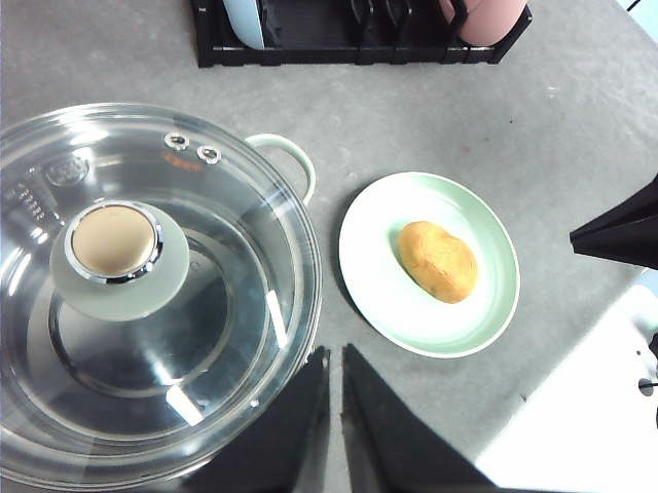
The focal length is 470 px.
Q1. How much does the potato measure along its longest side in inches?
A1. 3.7

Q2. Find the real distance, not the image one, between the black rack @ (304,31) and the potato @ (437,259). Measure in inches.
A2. 13.2

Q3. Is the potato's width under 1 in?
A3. No

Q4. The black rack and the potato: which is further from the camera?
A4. black rack

